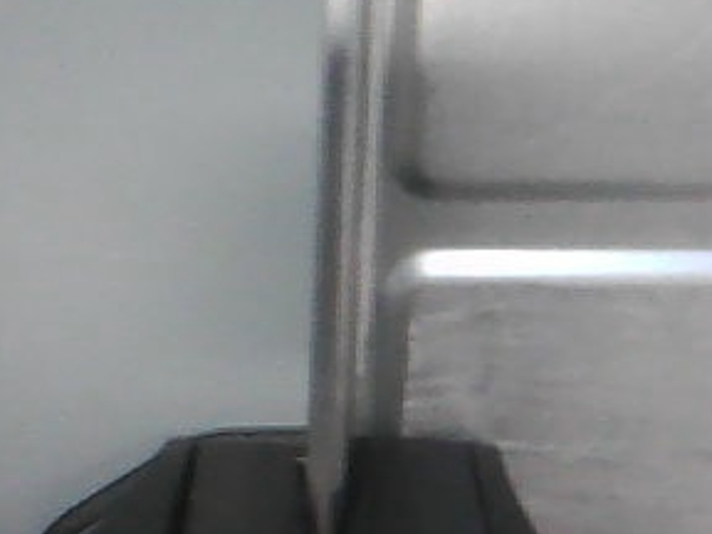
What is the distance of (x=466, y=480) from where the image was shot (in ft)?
0.34

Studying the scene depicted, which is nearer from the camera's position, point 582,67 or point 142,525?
point 142,525

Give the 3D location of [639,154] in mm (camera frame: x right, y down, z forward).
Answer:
(27, -11, 120)

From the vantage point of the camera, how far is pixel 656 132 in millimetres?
120

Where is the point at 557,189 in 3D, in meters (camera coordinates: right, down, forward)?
(0.019, -0.008, 0.119)

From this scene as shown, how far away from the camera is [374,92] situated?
111 mm

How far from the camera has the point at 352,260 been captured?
114mm

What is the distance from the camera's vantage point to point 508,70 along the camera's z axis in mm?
115

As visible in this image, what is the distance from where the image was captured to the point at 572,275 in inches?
4.75

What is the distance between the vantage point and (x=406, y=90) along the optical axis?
0.11m

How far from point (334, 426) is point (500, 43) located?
1.53 inches

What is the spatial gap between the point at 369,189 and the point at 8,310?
840mm

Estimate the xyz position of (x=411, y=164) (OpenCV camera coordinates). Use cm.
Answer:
(0.5, -1.0, 11.5)

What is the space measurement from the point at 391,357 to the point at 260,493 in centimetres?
2.1

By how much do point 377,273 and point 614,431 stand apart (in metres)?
0.04

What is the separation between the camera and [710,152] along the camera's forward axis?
0.401 feet

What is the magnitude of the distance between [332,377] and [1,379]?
0.84 meters

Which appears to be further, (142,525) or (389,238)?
(389,238)

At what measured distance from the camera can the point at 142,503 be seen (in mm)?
99
